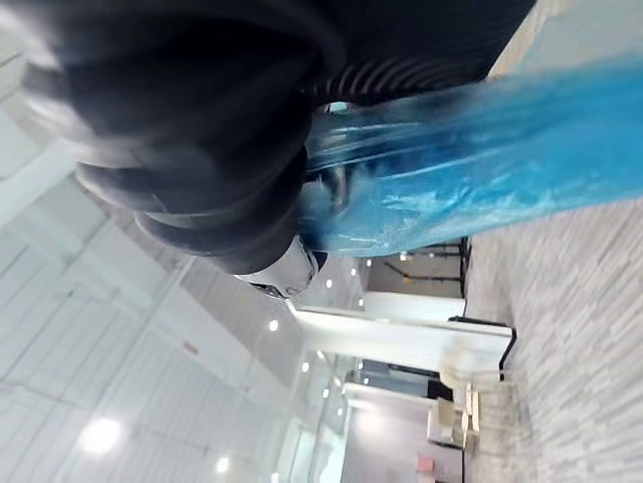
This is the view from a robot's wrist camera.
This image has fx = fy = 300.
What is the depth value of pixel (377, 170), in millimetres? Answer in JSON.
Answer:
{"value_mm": 85}
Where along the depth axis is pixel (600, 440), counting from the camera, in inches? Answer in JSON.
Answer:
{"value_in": 56.7}
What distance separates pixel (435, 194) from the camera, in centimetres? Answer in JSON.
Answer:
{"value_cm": 8.4}
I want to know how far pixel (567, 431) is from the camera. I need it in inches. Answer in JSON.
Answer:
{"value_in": 71.6}
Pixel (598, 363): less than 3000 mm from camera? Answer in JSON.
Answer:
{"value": true}
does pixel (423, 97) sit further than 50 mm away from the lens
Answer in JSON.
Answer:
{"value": true}
